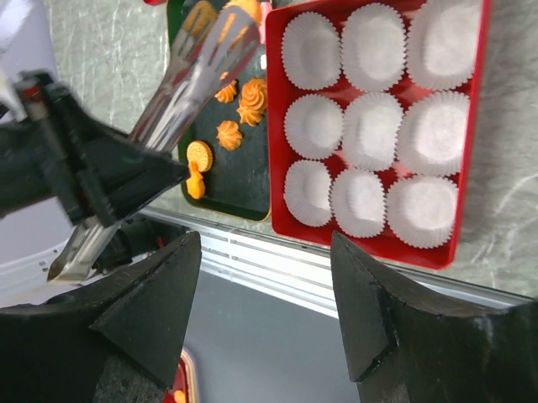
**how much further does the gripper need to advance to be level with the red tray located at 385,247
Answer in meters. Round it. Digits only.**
0.11

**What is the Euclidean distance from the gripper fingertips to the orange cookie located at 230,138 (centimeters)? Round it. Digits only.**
34

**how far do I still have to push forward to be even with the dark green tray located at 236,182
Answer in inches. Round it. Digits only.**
10

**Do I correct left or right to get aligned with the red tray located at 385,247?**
right

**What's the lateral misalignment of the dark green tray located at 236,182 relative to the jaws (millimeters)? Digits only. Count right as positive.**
-55

